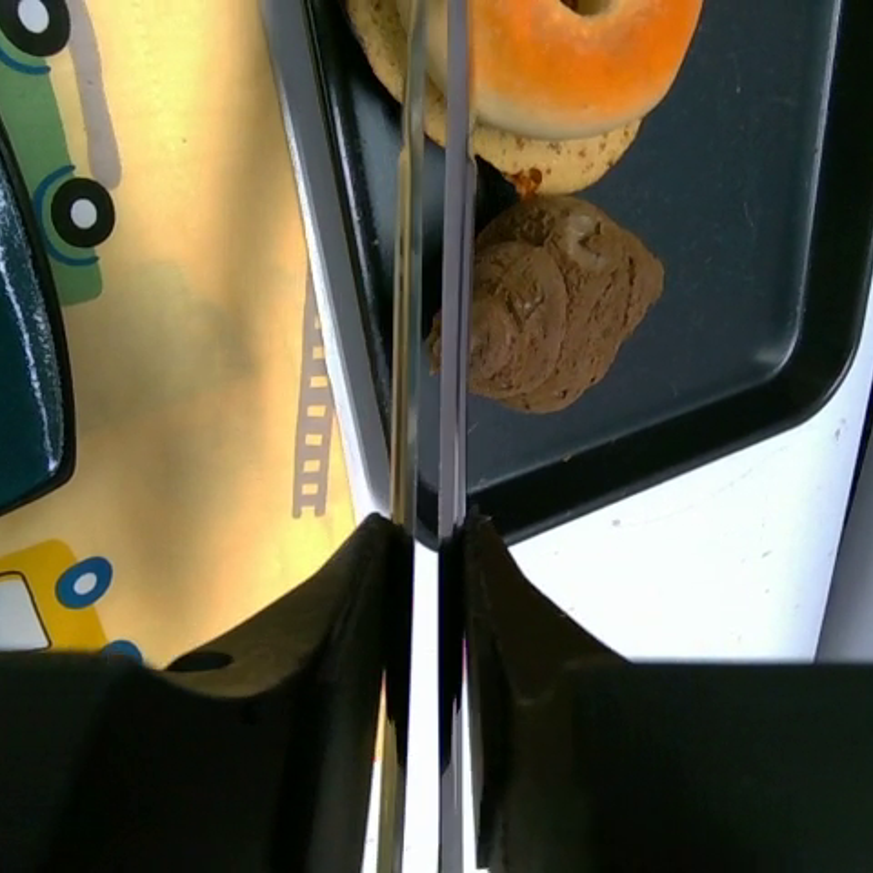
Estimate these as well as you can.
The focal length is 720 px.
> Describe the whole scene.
A black tray holds a brown lump that looks like chocolate ice cream or dough, along with a bagel-like ring resting on a flat, speckled tan round. To the left is a yellow surface printed with cartoon vehicles and a ladder, with part of a dark green object at the edge. The gripper's dark jaws and two long thin strips reach up through the middle of the view, and a white surface shows below the tray.
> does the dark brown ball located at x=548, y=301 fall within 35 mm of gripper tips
no
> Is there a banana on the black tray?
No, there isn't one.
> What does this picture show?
A gripper is held over a black tray with a bagel-like ring, a flat tan round and a brown lump on it, next to a yellow surface printed with cartoon vehicles.
